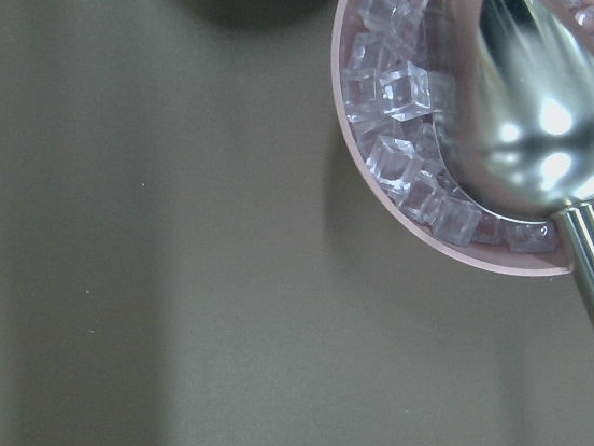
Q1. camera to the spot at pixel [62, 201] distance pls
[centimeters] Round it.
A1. 31

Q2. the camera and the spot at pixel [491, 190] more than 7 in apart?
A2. yes

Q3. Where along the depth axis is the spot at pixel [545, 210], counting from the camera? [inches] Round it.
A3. 9

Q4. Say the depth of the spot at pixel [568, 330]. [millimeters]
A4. 339

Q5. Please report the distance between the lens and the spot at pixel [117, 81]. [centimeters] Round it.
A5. 31

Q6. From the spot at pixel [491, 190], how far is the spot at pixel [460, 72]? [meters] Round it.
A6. 0.06

